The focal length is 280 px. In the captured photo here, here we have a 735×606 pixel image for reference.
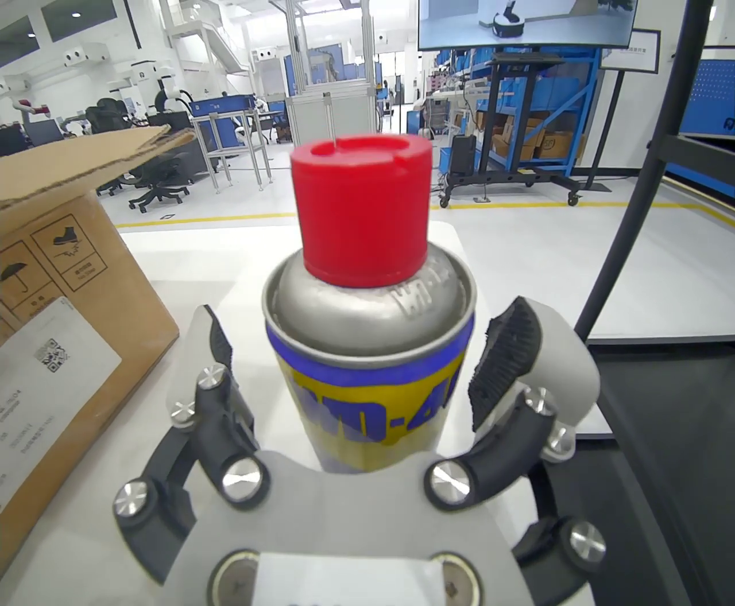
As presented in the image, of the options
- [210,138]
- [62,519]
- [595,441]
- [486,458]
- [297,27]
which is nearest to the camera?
[486,458]

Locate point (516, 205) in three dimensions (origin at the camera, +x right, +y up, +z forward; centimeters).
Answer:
(128.0, 73.1, 209.1)

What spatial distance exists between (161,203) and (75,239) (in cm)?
367.9

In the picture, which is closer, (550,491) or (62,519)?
(550,491)

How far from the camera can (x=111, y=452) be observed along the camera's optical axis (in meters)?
0.20

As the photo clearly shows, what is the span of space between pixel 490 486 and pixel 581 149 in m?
3.48

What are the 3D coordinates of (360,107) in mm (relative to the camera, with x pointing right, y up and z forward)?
(70, 2050, 2875)

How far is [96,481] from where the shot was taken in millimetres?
188

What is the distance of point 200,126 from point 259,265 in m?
3.77

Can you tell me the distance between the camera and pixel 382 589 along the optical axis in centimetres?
4.3

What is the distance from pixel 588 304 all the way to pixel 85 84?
727.7cm

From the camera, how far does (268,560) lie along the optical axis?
0.05 metres

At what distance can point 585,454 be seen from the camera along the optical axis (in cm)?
63.2

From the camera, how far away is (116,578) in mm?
143

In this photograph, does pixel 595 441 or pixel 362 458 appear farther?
pixel 595 441

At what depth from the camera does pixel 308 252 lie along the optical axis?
73mm

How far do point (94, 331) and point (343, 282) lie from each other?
0.797ft

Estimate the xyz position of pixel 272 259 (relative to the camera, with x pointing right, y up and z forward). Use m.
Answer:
(-0.121, 0.056, 0.408)

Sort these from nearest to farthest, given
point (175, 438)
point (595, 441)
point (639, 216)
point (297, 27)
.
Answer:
point (175, 438) < point (639, 216) < point (595, 441) < point (297, 27)

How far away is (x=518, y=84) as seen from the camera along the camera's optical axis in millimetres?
2052

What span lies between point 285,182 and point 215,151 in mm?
839

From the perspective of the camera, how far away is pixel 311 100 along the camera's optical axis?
112.94 inches

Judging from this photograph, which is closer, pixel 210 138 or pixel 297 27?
pixel 297 27
